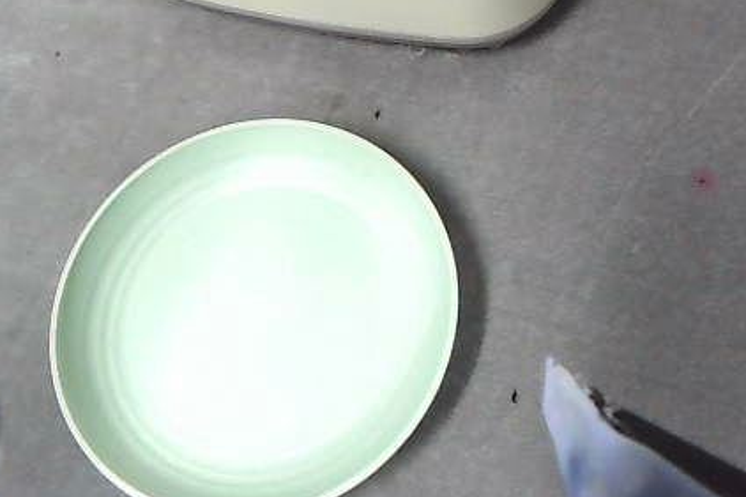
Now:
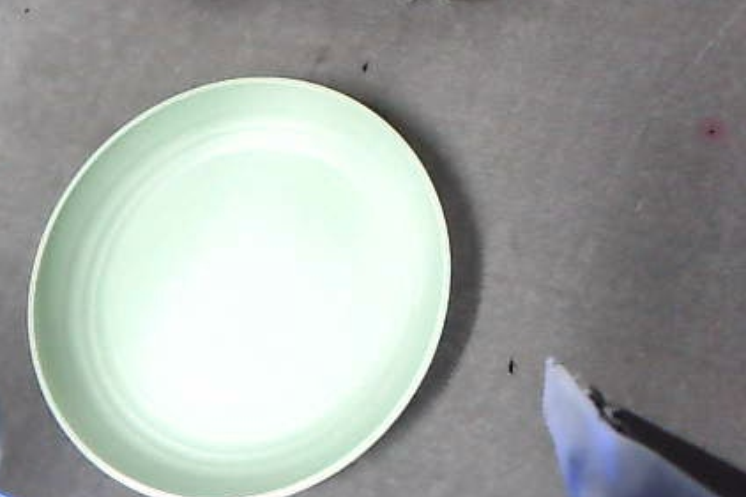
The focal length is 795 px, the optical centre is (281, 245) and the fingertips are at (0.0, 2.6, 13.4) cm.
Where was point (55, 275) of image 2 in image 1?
[77, 301]
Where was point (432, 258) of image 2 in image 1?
[440, 290]
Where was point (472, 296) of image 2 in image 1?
[478, 329]
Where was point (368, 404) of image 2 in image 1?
[376, 429]
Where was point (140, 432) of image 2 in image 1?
[154, 452]
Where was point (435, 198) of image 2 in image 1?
[444, 235]
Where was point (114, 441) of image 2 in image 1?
[128, 458]
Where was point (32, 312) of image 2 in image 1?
[54, 335]
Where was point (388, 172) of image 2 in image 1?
[398, 210]
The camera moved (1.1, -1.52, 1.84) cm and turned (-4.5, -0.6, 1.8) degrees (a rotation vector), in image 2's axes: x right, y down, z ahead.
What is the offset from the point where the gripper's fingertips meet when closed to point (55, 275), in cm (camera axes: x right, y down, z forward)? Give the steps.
Same point in image 1: (77, 301)
Lens distortion: small
Corrected for the turn = (77, 301) rotated by (4.5, 0.6, -1.8) degrees = (87, 245)
Shift in x = 87 - 55 = 32 px
Pixels from centre = 87 - 281 = -194 px
Depth = (focal length * move right - pixels from centre * move ahead) / shift = (795 * 1.1 - (-194) * 1.84) / 32 = (874.5 - (-356.96)) / 32 = 1231.46 / 32 = 38.5 cm
Right of the camera = (x - centre x) * depth / focal length = (55 - 281) * 38.5 / 795 = -10.9 cm
Down from the camera = (y - centre y) * depth / focal length = (275 - 245) * 38.5 / 795 = 1.5 cm
From the fingertips = (right, down, depth) - fingertips = (-10.9, 1.5, 38.5) - (0.0, 2.6, 13.4) = (-10.9, -1.1, 25.1) cm
Between the fingers? no
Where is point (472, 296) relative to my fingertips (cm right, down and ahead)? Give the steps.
Same point in image 1: (478, 329)
Lens distortion: small
Corrected for the turn = (478, 329) rotated by (4.5, 0.6, -1.8) degrees = (487, 260)
Shift in y = 260 - 296 = -36 px
Pixels from centre = 260 - 245 = 15 px
Depth = (focal length * move down - pixels from centre * move ahead) / shift = (795 * (-1.52) - 15 * 1.84) / (-36) = (-1208.4 - 27.6) / (-36) = -1236 / (-36) = 34.3 cm
Right of the camera = (x - centre x) * depth / focal length = (472 - 281) * 34.3 / 795 = 8.2 cm
Down from the camera = (y - centre y) * depth / focal length = (296 - 245) * 34.3 / 795 = 2.2 cm
From the fingertips = (right, down, depth) - fingertips = (8.2, 2.2, 34.3) - (0.0, 2.6, 13.4) = (8.2, -0.4, 20.9) cm
Between the fingers? no
